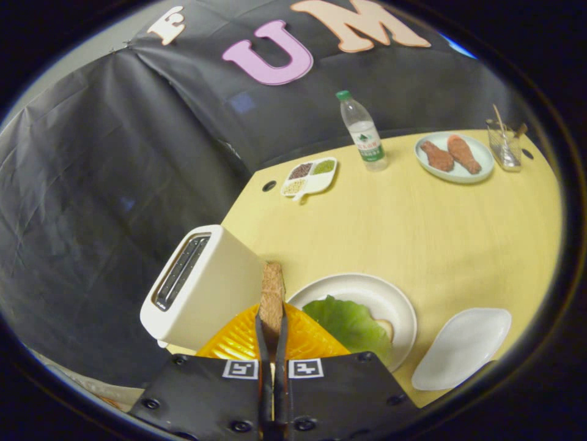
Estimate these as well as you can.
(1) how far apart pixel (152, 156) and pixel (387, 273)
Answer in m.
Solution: 0.874m
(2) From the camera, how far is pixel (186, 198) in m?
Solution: 0.746m
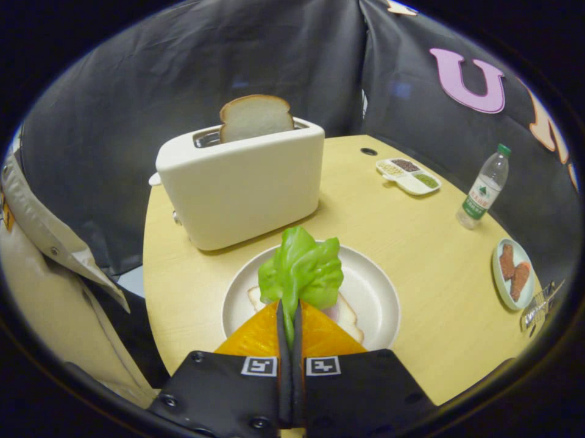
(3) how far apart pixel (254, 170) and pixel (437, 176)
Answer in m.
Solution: 0.571m
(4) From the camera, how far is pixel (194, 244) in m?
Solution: 0.263m
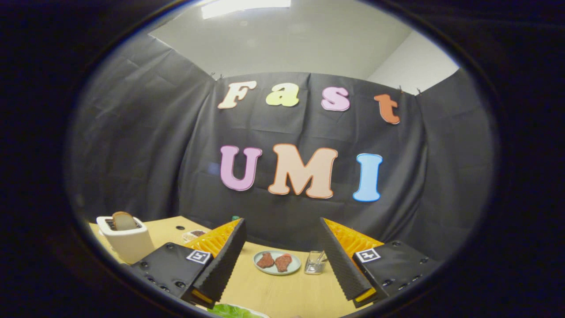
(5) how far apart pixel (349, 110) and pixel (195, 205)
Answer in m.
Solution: 1.255m
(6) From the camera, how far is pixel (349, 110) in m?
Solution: 0.786m
